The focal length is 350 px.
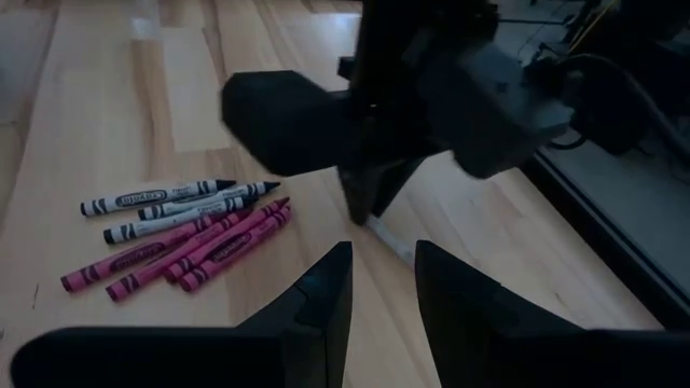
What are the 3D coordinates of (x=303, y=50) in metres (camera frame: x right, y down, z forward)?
(-0.053, -0.169, 0.407)

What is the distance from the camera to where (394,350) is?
0.642ft

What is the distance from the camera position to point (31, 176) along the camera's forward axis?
224 mm

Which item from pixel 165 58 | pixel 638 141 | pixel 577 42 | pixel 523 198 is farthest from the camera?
pixel 638 141

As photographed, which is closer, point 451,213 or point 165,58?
point 451,213

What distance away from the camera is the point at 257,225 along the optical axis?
228mm

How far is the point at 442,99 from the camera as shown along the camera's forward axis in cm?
15.8

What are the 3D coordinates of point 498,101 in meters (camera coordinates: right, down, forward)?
(0.060, -0.038, 0.142)

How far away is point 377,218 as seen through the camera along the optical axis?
25.5 cm

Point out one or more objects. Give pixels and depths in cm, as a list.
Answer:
- loose crayons [177,233]: 21.2 cm

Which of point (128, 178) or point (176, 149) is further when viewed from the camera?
point (176, 149)

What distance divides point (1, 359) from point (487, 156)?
9.21 inches

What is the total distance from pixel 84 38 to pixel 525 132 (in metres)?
0.402

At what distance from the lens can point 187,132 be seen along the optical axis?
0.279m

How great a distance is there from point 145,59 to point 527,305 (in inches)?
15.07

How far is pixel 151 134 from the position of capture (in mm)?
270

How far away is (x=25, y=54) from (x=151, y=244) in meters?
0.246

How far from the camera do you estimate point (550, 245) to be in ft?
0.904
